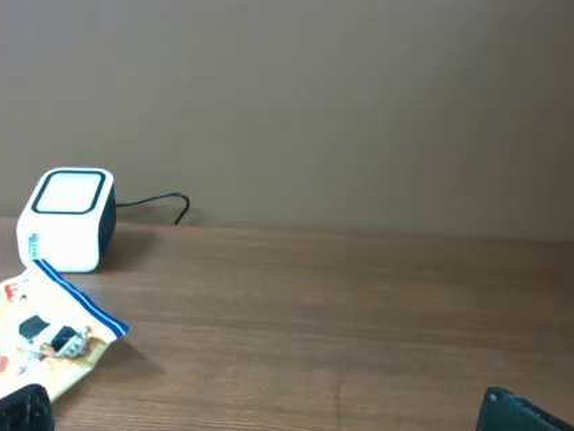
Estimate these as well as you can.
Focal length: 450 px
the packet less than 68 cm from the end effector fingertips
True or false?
true
